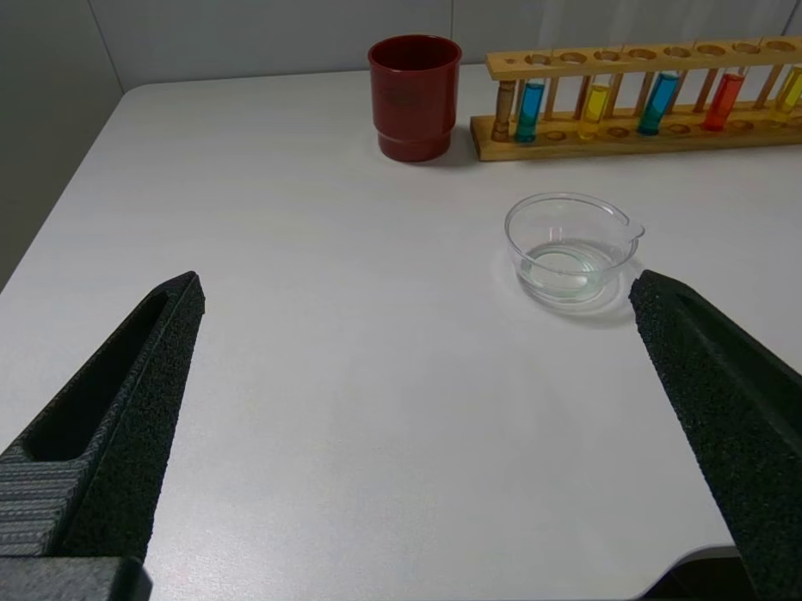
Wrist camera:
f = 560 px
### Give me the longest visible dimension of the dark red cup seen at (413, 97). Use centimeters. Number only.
11.6

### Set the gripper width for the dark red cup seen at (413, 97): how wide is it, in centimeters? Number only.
7.5

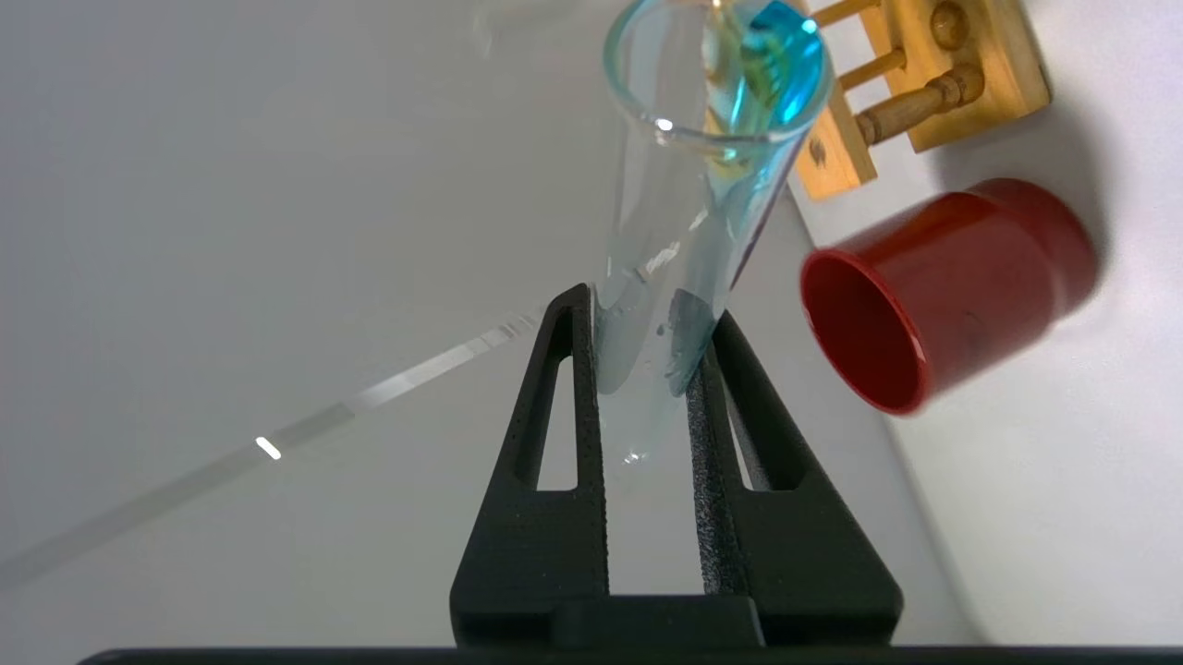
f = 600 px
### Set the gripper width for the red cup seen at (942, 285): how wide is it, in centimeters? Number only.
7.3

